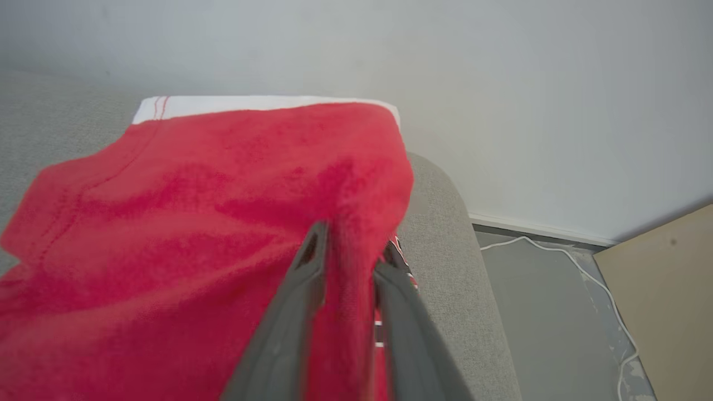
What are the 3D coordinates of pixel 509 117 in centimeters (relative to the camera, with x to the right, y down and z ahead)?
(22.6, -15.8, 39.8)

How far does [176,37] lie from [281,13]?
14.0 cm

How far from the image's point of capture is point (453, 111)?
400 mm

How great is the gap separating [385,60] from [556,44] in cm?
19.8

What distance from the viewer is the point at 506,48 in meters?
0.32

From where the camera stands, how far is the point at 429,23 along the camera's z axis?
0.983ft

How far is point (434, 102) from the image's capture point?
1.279 feet

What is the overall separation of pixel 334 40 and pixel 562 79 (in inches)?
11.55

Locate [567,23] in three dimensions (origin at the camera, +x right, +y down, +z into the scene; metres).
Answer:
(0.232, -0.220, 0.286)

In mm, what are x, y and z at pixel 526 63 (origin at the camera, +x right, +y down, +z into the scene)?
(208, -197, 328)

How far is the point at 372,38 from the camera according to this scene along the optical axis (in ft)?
1.04

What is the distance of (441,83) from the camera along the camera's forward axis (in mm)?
361

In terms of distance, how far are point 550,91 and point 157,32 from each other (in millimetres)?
506

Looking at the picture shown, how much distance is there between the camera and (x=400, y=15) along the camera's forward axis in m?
0.29

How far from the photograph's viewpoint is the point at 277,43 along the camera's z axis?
33.2cm

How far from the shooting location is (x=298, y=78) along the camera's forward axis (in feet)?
1.21

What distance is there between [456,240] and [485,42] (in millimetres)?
241
